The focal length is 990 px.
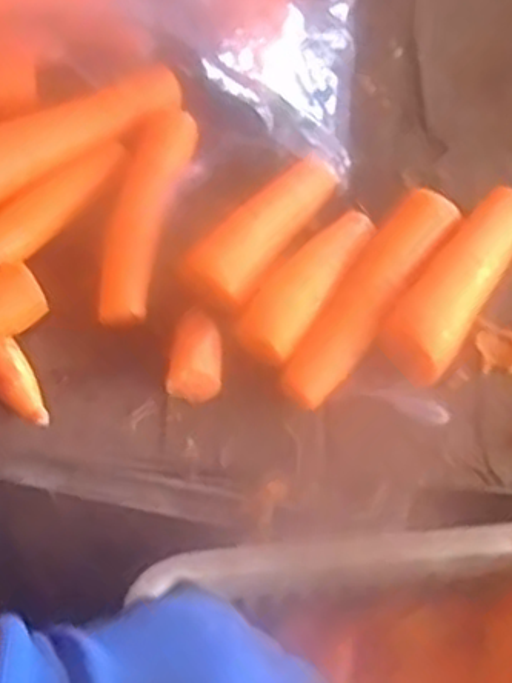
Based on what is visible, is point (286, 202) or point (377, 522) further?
point (286, 202)

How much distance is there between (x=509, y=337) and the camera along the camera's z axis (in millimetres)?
629

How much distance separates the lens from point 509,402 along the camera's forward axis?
0.604 m

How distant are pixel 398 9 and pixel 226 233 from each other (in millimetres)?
254

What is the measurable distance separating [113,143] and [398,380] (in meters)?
0.264

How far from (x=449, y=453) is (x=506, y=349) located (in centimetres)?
8.2

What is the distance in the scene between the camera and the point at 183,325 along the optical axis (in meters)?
0.614

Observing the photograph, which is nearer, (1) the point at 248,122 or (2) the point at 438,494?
(2) the point at 438,494

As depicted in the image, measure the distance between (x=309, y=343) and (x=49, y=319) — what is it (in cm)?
16.6

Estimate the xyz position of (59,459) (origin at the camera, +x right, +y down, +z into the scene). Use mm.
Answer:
(-121, 72, 606)

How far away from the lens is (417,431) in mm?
590

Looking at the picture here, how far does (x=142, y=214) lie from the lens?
657 millimetres

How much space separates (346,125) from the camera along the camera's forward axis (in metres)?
0.683

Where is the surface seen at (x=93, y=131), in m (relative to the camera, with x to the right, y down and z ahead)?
(-0.116, -0.149, 0.689)

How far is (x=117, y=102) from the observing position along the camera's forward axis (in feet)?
2.280

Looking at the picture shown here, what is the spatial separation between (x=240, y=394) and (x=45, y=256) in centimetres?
16.2

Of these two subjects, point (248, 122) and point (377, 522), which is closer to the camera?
point (377, 522)

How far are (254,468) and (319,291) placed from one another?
0.116 m

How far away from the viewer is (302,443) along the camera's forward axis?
1.958 feet

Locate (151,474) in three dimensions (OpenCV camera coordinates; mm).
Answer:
(-64, 81, 607)

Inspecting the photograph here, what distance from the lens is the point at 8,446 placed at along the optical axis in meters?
0.601
